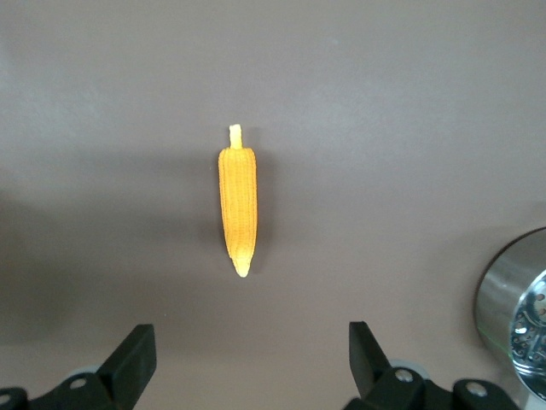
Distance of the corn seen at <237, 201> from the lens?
43.2 cm.
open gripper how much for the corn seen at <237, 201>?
4.9 cm.
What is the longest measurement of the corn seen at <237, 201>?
21.1 cm.
